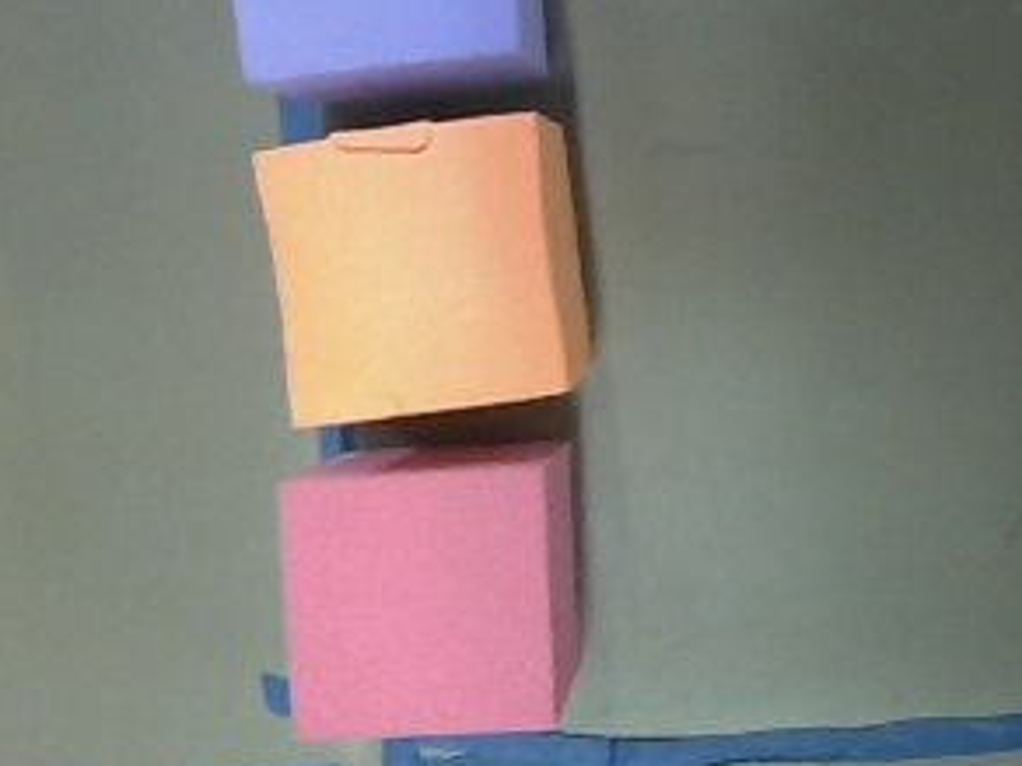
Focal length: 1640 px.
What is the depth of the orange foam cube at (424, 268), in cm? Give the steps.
Physical size ≈ 6.2 cm
Opposite edges: (406, 123), (444, 415)
Size in the image = √((444 − 406)² + (415 − 123)²) = 294 px
Distance from the camera = focal length × physical size ÷ size in the image = 1640 × 6.2 ÷ 294 = 34.6 cm
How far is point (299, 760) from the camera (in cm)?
43.1
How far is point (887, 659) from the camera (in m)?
0.42
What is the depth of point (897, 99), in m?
0.40
